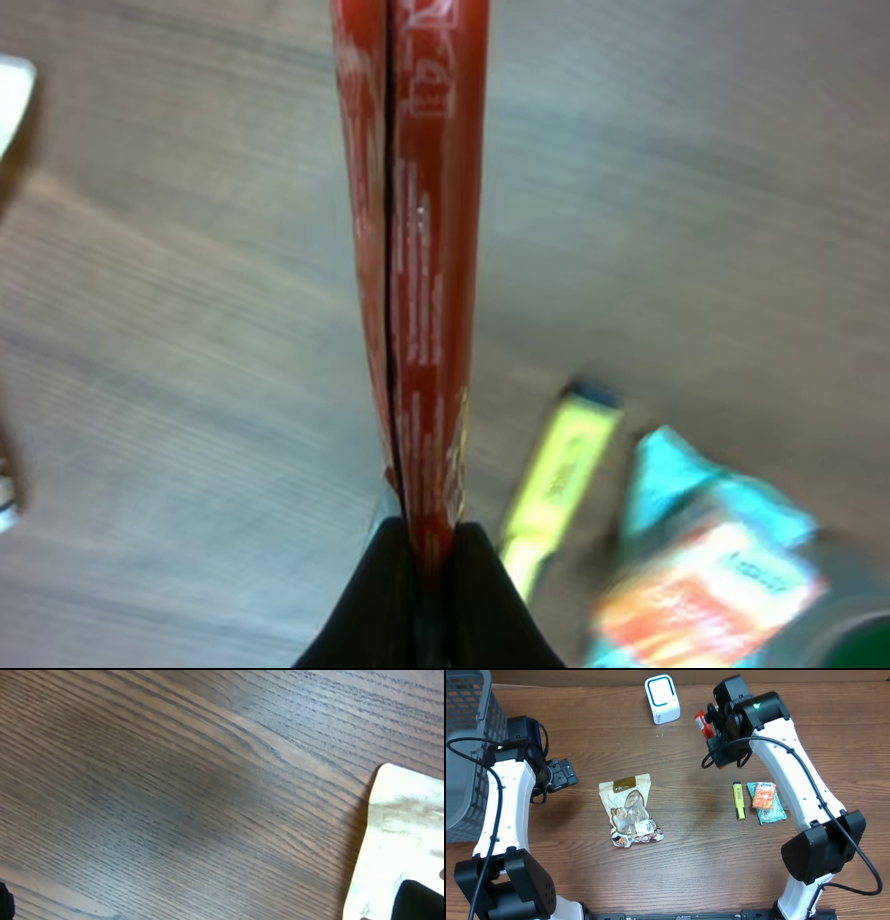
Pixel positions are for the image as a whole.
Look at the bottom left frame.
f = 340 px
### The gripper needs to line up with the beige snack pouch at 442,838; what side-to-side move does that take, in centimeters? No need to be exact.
right 16 centimeters

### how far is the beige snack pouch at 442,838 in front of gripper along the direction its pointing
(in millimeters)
112 millimeters

